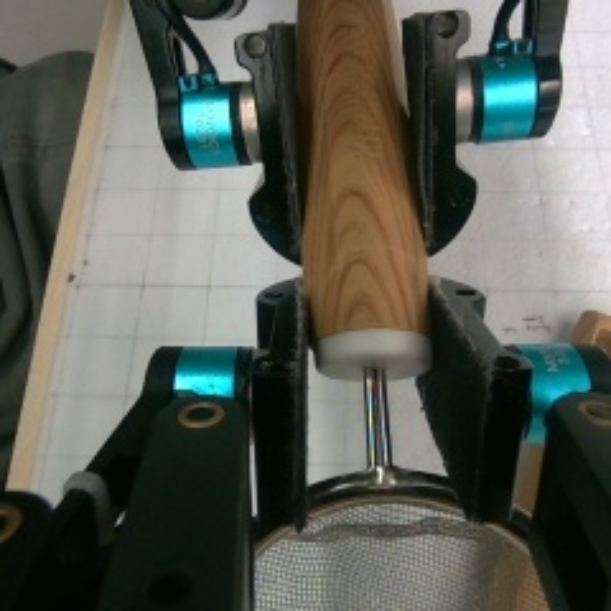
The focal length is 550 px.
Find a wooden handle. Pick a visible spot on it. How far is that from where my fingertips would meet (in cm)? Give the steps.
Where the fingertips would meet: at (352, 346), depth ≈ 11.2 cm
Wooden handle: at (362, 240), depth ≈ 8.4 cm
Forward = object depth - fingertip depth = 8.4 - 11.2 = -2.8 cm
Right of the fingertips ≈ -0.1 cm
Down from the fingertips ≈ -1.8 cm
Distance = sqrt(forward^2 + right^2 + down^2) = sqrt((-2.8)^2 + (-0.1)^2 + (-1.8)^2) = 3.3 cm
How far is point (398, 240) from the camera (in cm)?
8.5
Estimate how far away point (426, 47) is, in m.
0.089
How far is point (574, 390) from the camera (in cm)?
7.2
